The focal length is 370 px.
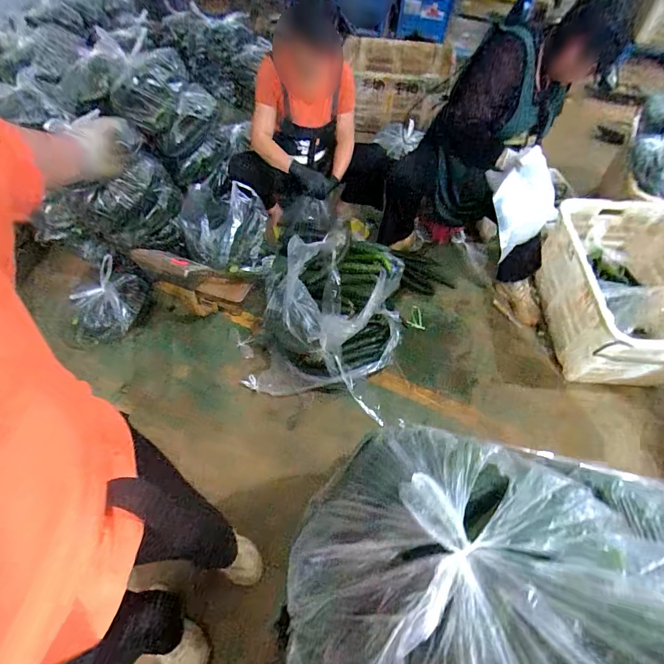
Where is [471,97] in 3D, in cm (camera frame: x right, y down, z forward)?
(54.9, -92.1, 147.2)

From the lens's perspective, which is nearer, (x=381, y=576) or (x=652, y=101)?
(x=381, y=576)

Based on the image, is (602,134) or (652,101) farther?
(602,134)

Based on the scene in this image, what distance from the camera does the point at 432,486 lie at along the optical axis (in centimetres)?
41.7

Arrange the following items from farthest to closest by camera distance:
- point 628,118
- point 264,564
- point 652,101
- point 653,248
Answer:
point 628,118
point 652,101
point 653,248
point 264,564

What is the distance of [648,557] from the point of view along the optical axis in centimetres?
34.7

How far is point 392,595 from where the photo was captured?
1.215 feet

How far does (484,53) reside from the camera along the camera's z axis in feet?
4.282

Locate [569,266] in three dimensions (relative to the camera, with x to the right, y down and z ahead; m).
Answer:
(0.849, -0.235, 1.340)

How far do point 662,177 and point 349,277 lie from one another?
1271 mm

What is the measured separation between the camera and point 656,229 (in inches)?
56.34

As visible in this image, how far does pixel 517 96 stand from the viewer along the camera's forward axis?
51.34 inches

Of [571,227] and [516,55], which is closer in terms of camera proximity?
[516,55]

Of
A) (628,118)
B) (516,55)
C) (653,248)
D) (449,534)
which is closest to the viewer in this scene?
(449,534)

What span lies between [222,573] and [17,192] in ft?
4.891

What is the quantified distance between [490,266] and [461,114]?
25.48 inches

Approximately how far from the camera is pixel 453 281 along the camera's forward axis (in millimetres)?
1657

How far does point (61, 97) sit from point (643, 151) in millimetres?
2258

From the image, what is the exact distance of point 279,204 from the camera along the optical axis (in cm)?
178.0

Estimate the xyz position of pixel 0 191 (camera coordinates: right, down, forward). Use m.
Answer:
(-1.197, -0.509, 1.354)

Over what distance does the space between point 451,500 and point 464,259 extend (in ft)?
4.963

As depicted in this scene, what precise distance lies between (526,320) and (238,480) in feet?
4.125

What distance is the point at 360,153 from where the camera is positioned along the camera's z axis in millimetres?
1646
